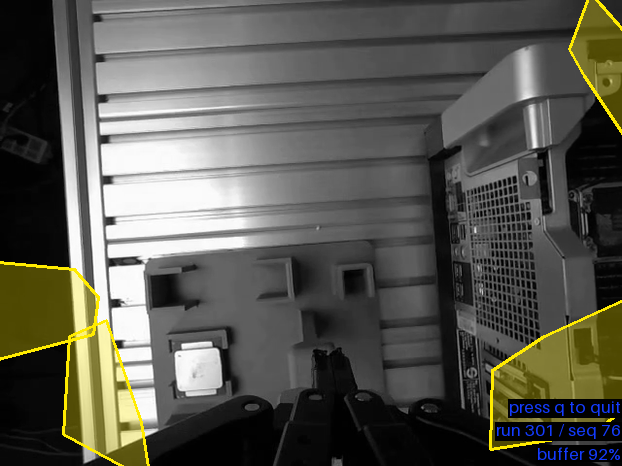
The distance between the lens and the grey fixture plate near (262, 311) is 36.6 cm.
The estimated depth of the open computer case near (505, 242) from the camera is 26.5 cm.
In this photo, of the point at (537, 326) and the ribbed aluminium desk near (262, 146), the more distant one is the ribbed aluminium desk near (262, 146).
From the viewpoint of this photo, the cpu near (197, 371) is 34.9 cm away.
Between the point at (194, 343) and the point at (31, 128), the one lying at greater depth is the point at (31, 128).
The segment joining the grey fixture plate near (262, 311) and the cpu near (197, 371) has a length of 7.9 cm.
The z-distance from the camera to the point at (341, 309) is 36.9 cm.
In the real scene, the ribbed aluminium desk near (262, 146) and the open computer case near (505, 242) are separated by 23.1 cm, point to point.
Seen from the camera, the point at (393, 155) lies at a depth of 37.6 cm.
